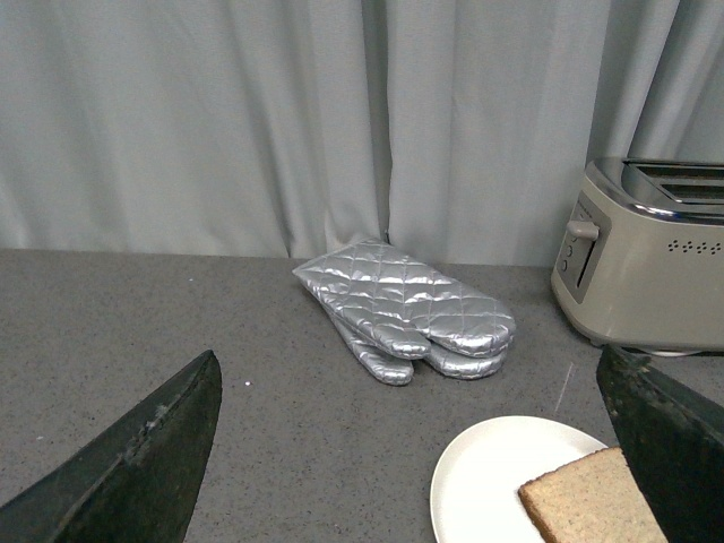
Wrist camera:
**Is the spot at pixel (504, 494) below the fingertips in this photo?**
yes

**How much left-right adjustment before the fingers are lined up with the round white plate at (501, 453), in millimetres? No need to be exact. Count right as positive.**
117

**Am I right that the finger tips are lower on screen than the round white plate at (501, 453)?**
no

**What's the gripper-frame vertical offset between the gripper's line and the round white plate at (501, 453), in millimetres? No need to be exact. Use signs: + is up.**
-275

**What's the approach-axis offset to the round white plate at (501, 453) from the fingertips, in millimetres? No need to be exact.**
195

